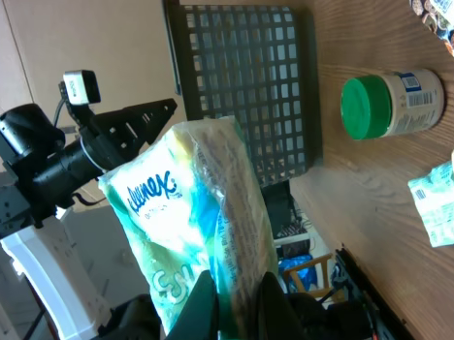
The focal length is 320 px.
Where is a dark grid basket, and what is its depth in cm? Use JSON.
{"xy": [243, 53], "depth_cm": 57.6}
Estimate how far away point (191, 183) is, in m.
0.073
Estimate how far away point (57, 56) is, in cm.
102.1
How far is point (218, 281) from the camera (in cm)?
7.5
